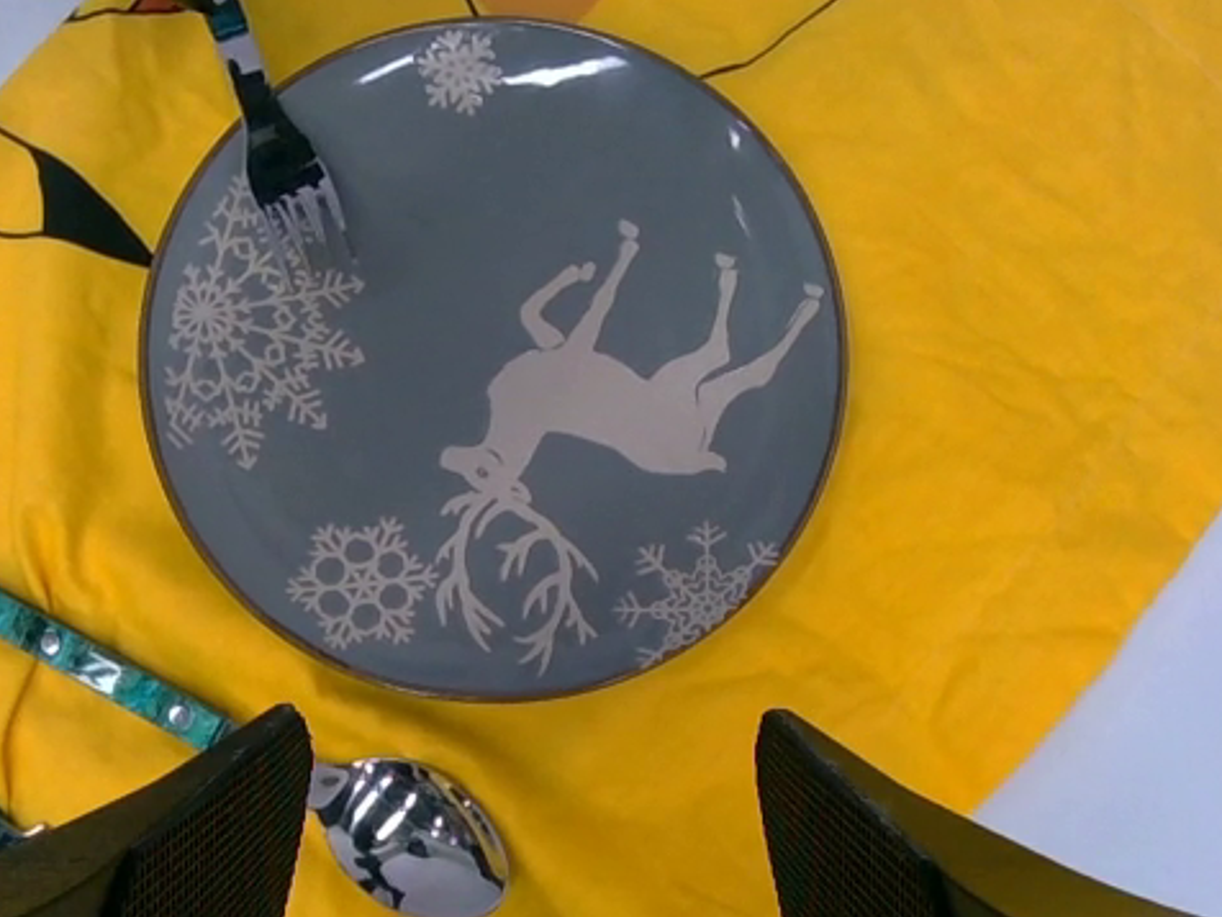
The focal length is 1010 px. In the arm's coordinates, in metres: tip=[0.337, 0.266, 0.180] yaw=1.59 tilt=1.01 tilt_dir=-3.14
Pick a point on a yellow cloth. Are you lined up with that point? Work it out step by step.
Yellow cloth: pixel (1092, 199)
Going straight down, the gripper lands at: (528, 735)
Error right in the image ~ 0.184 m
Error up in the image ~ 0.174 m
Image right, in the arm's axes = (cos(yaw), sin(yaw)) = (cos(1.59), sin(1.59)) = (-0.019, 1.000)
Image up, in the arm's axes = (-sin(yaw), cos(yaw)) = (-1.000, -0.019)
Move = error right * image right + error up * image up = 0.184 * (-0.019, 1.000) + 0.174 * (-1.000, -0.019) = (-0.177, 0.181) m
Goal = tip + move = (0.337, 0.266) + (-0.177, 0.181) = (0.160, 0.447) m
Distance to move = sqrt((-0.177)**2 + 0.181**2) = 0.253 m
Lined up (within 0.02 m)? 0.253 >= 0.02, so no
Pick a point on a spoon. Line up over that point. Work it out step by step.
Spoon: pixel (406, 833)
Going straight down, the gripper lands at: (528, 735)
Error right in the image ~ -0.035 m
Error up in the image ~ -0.028 m
Image right, in the arm's axes = (cos(yaw), sin(yaw)) = (cos(1.59), sin(1.59)) = (-0.019, 1.000)
Image up, in the arm's axes = (-sin(yaw), cos(yaw)) = (-1.000, -0.019)
Move = error right * image right + error up * image up = -0.035 * (-0.019, 1.000) + (-0.028) * (-1.000, -0.019) = (0.029, -0.034) m
Goal = tip + move = (0.337, 0.266) + (0.029, -0.034) = (0.366, 0.232) m
Distance to move = sqrt(0.029**2 + (-0.034)**2) = 0.045 m
Lined up already (within 0.02 m)? 0.045 >= 0.02, so no
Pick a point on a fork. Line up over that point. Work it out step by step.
Fork: pixel (288, 178)
Going straight down, the gripper lands at: (528, 735)
Error right in the image ~ -0.075 m
Error up in the image ~ 0.169 m
Image right, in the arm's axes = (cos(yaw), sin(yaw)) = (cos(1.59), sin(1.59)) = (-0.019, 1.000)
Image up, in the arm's axes = (-sin(yaw), cos(yaw)) = (-1.000, -0.019)
Move = error right * image right + error up * image up = -0.075 * (-0.019, 1.000) + 0.169 * (-1.000, -0.019) = (-0.168, -0.078) m
Goal = tip + move = (0.337, 0.266) + (-0.168, -0.078) = (0.169, 0.188) m
Distance to move = sqrt((-0.168)**2 + (-0.078)**2) = 0.185 m
Lined up already (within 0.02 m)? 0.185 >= 0.02, so no
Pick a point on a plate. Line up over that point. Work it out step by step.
Plate: pixel (499, 461)
Going straight down, the gripper lands at: (528, 735)
Error right in the image ~ -0.009 m
Error up in the image ~ 0.084 m
Image right, in the arm's axes = (cos(yaw), sin(yaw)) = (cos(1.59), sin(1.59)) = (-0.019, 1.000)
Image up, in the arm's axes = (-sin(yaw), cos(yaw)) = (-1.000, -0.019)
Move = error right * image right + error up * image up = -0.009 * (-0.019, 1.000) + 0.084 * (-1.000, -0.019) = (-0.084, -0.011) m
Goal = tip + move = (0.337, 0.266) + (-0.084, -0.011) = (0.253, 0.255) m
Distance to move = sqrt((-0.084)**2 + (-0.011)**2) = 0.085 m
Lined up already (within 0.02 m)? 0.085 >= 0.02, so no
